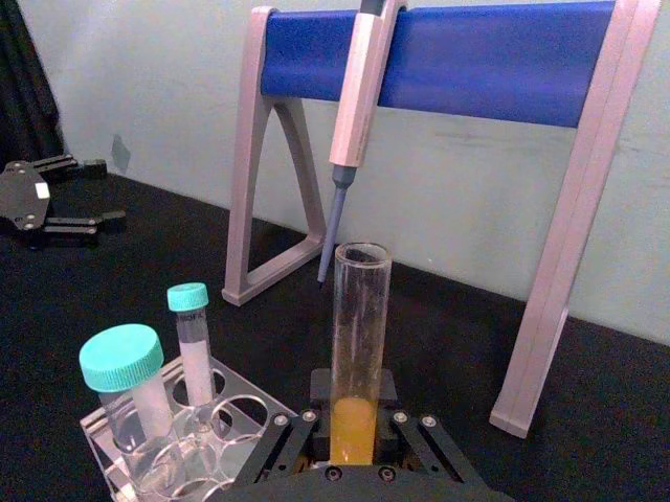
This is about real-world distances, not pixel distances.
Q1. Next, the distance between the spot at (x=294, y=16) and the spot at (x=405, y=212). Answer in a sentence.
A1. The real-world distance between the spot at (x=294, y=16) and the spot at (x=405, y=212) is approximately 9.3 in.

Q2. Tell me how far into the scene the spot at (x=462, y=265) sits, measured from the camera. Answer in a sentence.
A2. The camera depth at the spot at (x=462, y=265) is 18.3 in.

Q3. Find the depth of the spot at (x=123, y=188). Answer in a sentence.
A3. The z-distance from the camera to the spot at (x=123, y=188) is 29.2 in.

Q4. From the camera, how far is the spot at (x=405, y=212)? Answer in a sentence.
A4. In this image, the depth of the spot at (x=405, y=212) is roughly 18.9 in.

